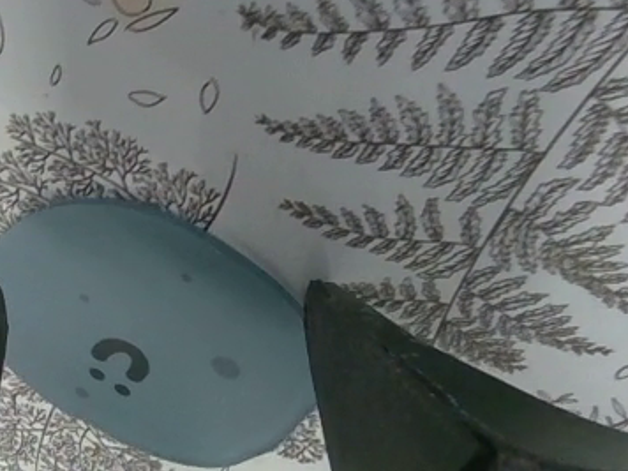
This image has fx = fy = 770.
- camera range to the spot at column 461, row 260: 141 mm
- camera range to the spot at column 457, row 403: 89 mm
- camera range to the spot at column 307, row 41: 121 mm
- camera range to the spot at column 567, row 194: 128 mm
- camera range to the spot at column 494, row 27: 113 mm
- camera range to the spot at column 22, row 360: 192 mm
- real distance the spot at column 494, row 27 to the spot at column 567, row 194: 30 mm
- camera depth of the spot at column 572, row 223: 131 mm
